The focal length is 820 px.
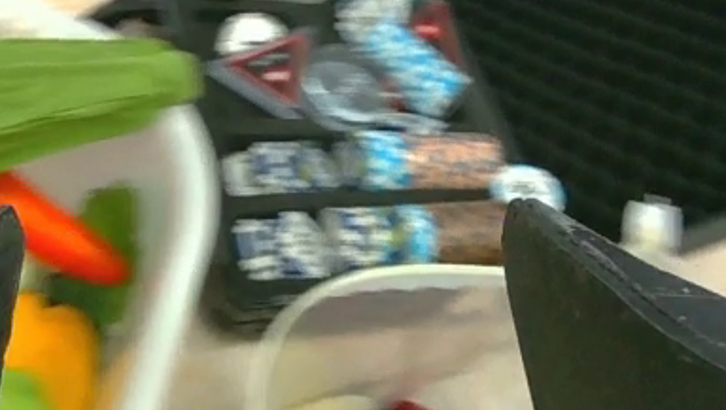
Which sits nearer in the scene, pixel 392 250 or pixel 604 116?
pixel 392 250

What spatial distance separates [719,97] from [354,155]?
0.783 feet

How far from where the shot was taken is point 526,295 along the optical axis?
0.141 metres

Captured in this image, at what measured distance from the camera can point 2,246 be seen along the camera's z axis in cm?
13.0

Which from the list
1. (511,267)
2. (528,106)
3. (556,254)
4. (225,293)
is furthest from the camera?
(528,106)

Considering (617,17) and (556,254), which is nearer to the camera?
(556,254)

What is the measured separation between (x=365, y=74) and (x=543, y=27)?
157 millimetres

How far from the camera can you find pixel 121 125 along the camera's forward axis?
31.7 centimetres

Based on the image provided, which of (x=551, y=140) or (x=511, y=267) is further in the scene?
(x=551, y=140)

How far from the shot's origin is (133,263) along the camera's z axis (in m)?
0.361

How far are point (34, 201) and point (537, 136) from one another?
0.341m

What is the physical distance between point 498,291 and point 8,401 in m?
0.163

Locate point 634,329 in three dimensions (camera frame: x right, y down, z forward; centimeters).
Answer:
(3.1, 1.4, 10.1)

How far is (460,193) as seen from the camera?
50.8cm

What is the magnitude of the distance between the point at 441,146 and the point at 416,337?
0.220 m

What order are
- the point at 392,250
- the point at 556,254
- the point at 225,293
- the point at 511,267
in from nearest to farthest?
the point at 556,254
the point at 511,267
the point at 225,293
the point at 392,250

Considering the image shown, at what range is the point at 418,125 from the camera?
512 mm

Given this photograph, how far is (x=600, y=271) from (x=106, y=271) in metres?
0.294

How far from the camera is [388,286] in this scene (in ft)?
0.873

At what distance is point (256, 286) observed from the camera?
0.425 m

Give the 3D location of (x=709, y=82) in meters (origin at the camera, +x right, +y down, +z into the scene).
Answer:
(0.220, -0.080, 0.543)

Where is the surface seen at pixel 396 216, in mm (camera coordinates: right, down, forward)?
(17, 5, 464)

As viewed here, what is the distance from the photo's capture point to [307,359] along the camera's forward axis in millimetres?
277
